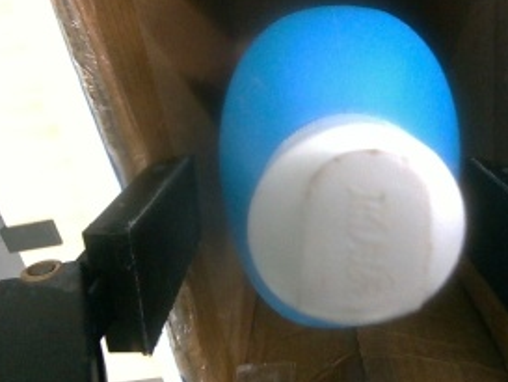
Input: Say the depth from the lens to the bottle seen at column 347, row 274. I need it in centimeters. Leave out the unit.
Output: 5.4
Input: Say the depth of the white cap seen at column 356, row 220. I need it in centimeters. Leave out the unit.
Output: 5.1
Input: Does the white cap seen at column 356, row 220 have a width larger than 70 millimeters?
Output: Nope
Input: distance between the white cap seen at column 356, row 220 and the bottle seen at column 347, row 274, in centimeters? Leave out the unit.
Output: 0.8
